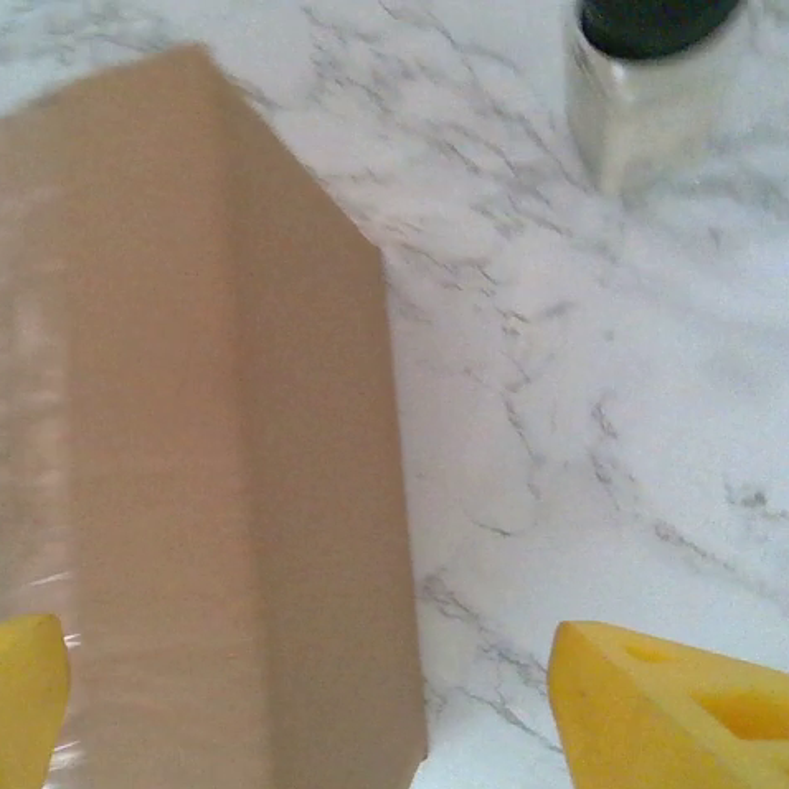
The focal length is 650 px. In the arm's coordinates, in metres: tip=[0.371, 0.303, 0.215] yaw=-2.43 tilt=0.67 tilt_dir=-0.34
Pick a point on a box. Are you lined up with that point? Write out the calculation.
Box: pixel (109, 448)
Where the gripper would land if lowered straight down: (483, 546)
Offset right in the picture ~ -0.066 m
Offset up in the picture ~ 0.033 m
Picture right, in the arm's axes = (cos(yaw), sin(yaw)) = (cos(-2.43), sin(-2.43)) = (-0.757, -0.653)
Picture up, in the arm's axes = (-sin(yaw), cos(yaw)) = (0.653, -0.757)
Move = offset right * picture right + offset up * picture up = -0.066 * (-0.757, -0.653) + 0.033 * (0.653, -0.757) = (0.072, 0.018) m
Target = tip + move = (0.371, 0.303) + (0.072, 0.018) = (0.443, 0.321) m
Length of the move = sqrt(0.072**2 + 0.018**2) = 0.074 m
Lined up (within 0.02 m)? 0.074 >= 0.02, so no
